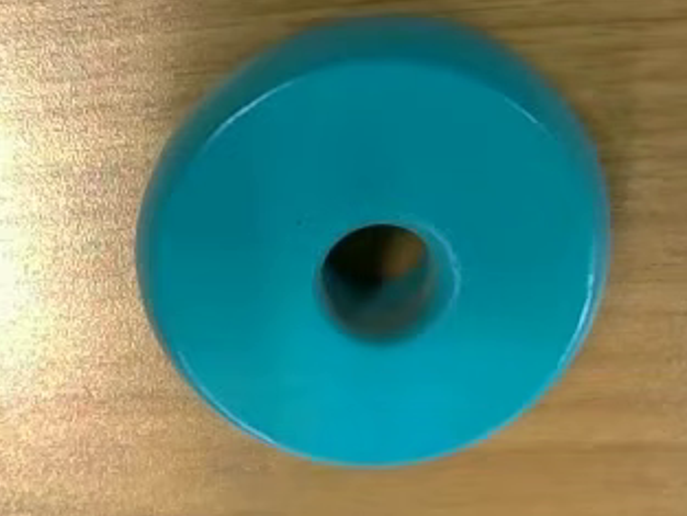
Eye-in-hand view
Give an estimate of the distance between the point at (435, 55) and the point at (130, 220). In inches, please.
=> 2.1
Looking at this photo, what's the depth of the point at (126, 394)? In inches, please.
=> 5.4
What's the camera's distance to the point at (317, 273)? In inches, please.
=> 4.3
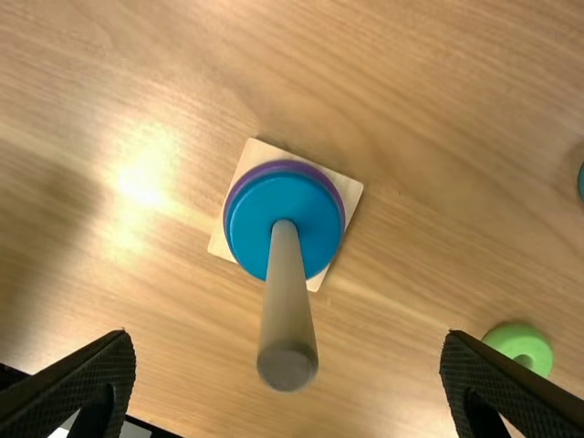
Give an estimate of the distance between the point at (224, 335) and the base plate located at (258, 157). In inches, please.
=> 5.7
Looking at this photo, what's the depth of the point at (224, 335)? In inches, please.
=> 11.0
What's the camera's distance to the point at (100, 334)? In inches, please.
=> 11.0
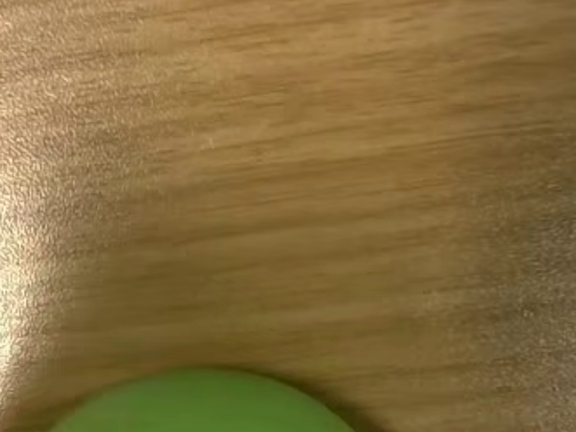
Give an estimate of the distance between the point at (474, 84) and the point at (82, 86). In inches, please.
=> 1.9
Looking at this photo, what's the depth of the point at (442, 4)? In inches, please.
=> 3.2
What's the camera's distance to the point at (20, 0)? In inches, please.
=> 3.0
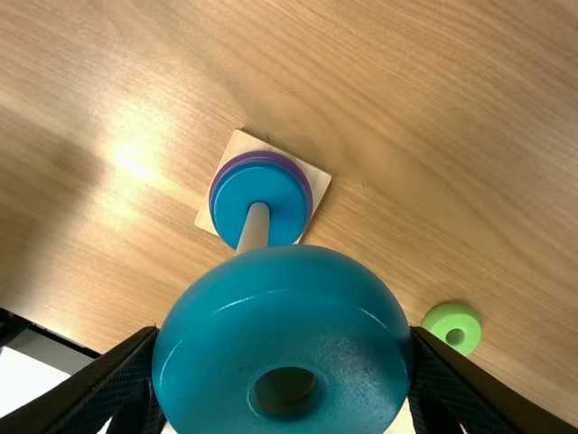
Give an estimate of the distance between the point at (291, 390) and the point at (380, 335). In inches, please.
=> 1.1
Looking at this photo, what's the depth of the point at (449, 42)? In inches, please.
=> 10.4
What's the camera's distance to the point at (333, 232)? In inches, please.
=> 12.0
